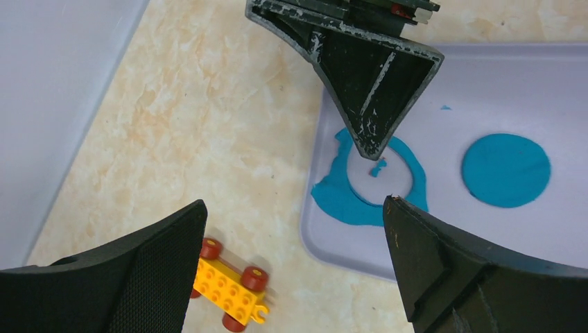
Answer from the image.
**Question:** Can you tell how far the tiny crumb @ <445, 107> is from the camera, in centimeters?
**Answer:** 27.6

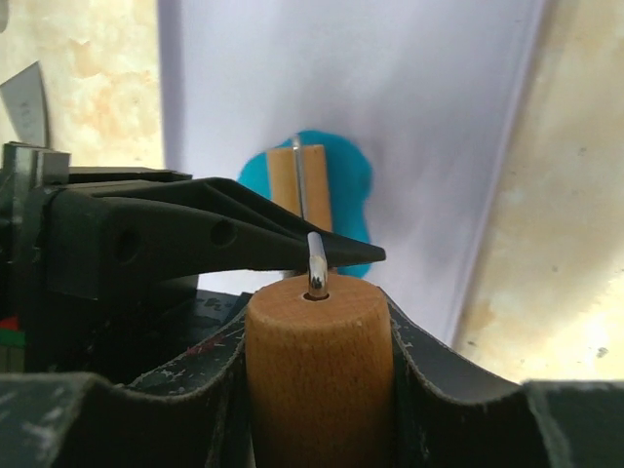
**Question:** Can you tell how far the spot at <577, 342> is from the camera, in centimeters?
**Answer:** 19.0

